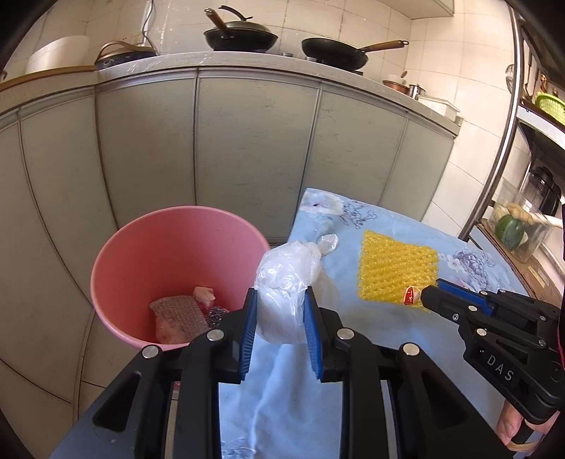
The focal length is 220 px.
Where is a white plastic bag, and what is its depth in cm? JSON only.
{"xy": [288, 290], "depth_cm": 11.5}
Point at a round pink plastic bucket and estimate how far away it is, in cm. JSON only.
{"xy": [141, 254], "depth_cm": 27.7}
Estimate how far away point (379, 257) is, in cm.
15.5
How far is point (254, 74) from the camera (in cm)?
52.3
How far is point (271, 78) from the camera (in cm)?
54.1
